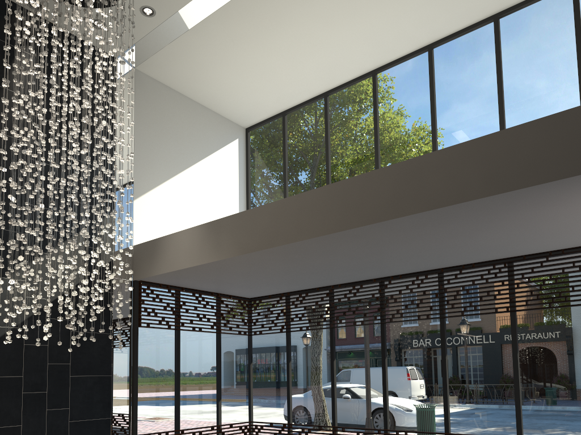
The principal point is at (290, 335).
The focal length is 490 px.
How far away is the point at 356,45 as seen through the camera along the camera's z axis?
6.69m

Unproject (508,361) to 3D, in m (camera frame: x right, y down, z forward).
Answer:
(2.61, 0.31, 5.86)

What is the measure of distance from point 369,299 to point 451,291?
124cm

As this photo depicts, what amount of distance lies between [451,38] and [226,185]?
4006mm

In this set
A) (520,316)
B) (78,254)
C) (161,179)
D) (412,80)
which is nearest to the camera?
(520,316)

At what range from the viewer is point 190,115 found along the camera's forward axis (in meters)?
7.88

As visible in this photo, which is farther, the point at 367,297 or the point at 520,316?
the point at 367,297

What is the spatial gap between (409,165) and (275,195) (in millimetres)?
4406

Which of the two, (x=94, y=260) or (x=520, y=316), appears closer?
(x=94, y=260)

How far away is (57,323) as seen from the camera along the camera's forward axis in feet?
19.6

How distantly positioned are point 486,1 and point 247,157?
14.3ft

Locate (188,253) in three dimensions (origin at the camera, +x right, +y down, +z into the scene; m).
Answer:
(-1.28, -1.02, 6.11)

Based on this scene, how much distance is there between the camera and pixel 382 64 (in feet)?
23.4

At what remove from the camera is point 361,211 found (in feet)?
14.9

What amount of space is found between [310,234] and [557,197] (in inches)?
85.6

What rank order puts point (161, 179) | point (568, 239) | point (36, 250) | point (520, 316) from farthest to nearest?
point (161, 179) → point (520, 316) → point (568, 239) → point (36, 250)

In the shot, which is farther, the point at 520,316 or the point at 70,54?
the point at 70,54

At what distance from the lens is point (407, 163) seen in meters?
4.28

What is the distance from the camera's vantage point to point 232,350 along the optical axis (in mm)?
8249

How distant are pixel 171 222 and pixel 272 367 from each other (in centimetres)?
282

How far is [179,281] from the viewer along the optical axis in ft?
22.9

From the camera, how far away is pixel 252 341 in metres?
8.53

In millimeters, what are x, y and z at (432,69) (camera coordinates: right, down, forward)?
(1927, -3619, 6659)
